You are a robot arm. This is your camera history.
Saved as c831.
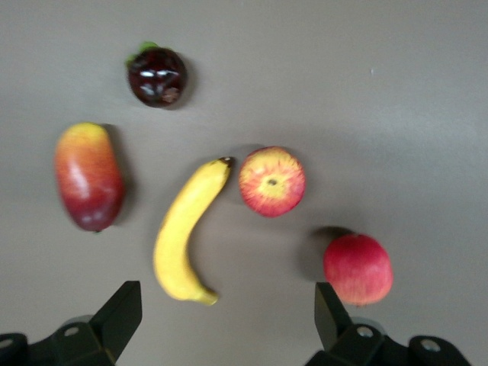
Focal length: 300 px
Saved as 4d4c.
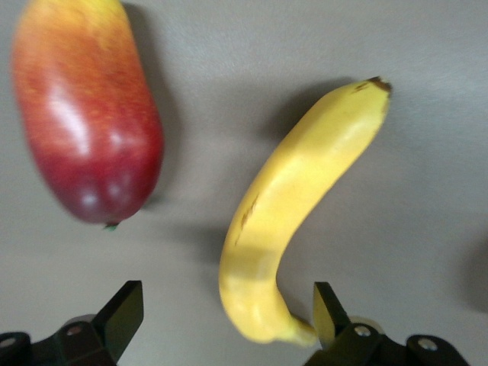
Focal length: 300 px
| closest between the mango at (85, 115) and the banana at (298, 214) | The mango |
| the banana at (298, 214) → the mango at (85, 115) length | 11.7 centimetres |
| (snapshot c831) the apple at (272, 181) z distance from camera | 29.6 centimetres |
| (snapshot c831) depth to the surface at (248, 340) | 40.5 centimetres |
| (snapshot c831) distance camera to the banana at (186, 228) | 33.6 centimetres |
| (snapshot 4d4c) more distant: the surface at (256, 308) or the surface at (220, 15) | The surface at (256, 308) |
